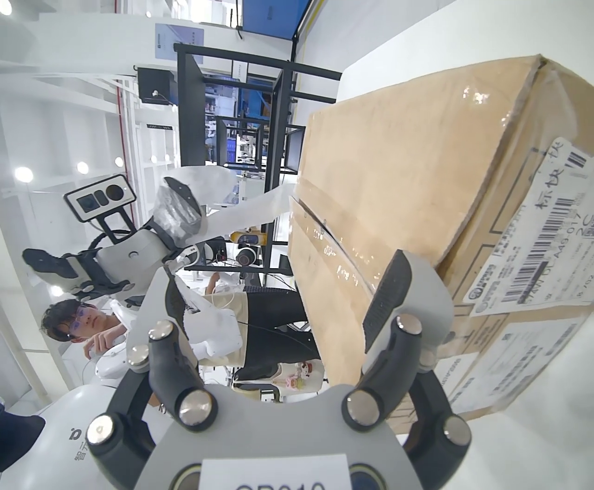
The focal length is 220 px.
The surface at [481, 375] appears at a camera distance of 141 millimetres.
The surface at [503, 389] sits 162 millimetres from the camera.
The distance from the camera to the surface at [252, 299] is 986 millimetres.
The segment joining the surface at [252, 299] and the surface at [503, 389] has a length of 902 millimetres.
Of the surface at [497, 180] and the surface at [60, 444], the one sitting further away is the surface at [60, 444].
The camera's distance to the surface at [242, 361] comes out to 888 millimetres.
